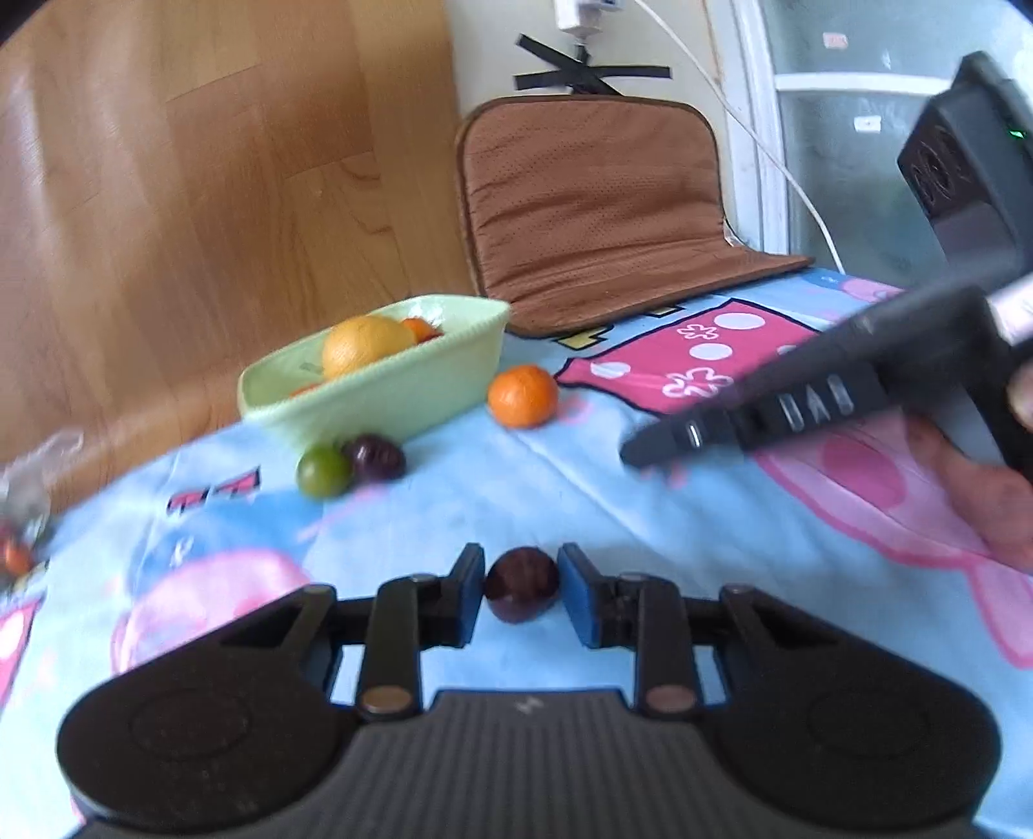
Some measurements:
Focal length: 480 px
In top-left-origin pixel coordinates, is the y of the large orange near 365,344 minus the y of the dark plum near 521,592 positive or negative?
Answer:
negative
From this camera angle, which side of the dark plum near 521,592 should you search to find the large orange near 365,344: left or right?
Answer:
left
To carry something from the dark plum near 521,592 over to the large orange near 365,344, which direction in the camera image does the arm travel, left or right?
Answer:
left
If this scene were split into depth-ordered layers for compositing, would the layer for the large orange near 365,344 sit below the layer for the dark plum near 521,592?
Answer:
yes
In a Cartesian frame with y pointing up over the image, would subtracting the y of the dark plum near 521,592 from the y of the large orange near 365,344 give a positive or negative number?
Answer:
positive
